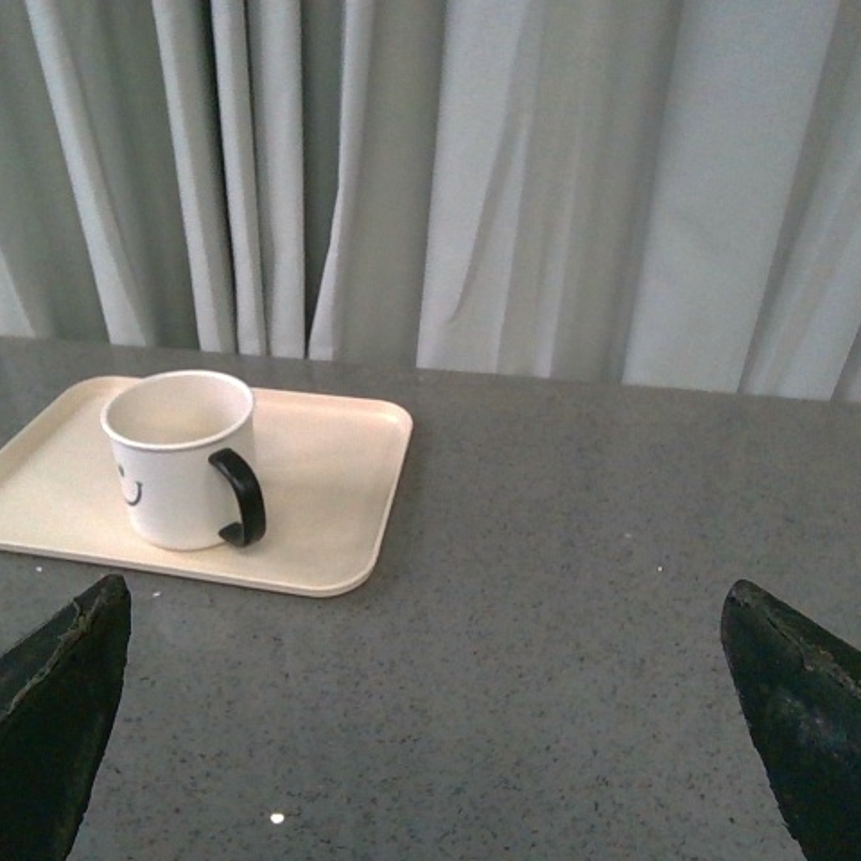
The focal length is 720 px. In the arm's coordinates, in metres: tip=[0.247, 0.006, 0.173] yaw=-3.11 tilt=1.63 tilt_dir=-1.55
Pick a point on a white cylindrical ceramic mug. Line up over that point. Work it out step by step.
White cylindrical ceramic mug: at (201, 447)
Spot straight below the gripper: below the picture
Error right in the picture ~ -0.109 m
Error up in the picture ~ 0.295 m
Picture right, in the arm's axes = (cos(yaw), sin(yaw)) = (cos(-3.11), sin(-3.11)) = (-1.000, -0.032)
Picture up, in the arm's axes = (-sin(yaw), cos(yaw)) = (0.032, -1.000)
Move = error right * picture right + error up * picture up = -0.109 * (-1.000, -0.032) + 0.295 * (0.032, -1.000) = (0.118, -0.292) m
Target = tip + move = (0.247, 0.006) + (0.118, -0.292) = (0.365, -0.286) m
Distance to move = sqrt(0.118**2 + (-0.292)**2) = 0.315 m
Lined up before the move (within 0.02 m)? 0.315 >= 0.02, so no
